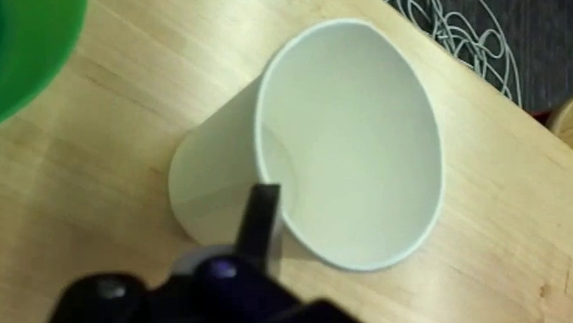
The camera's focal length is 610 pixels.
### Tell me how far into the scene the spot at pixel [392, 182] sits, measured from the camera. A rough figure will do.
214 millimeters

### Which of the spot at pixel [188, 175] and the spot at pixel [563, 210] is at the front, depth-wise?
The spot at pixel [188, 175]

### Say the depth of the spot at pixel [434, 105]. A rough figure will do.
349 millimeters

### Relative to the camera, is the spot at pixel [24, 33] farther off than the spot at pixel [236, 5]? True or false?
False

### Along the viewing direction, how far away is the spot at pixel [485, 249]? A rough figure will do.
349 millimeters

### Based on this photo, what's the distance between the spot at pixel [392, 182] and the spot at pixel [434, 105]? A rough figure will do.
148 millimeters

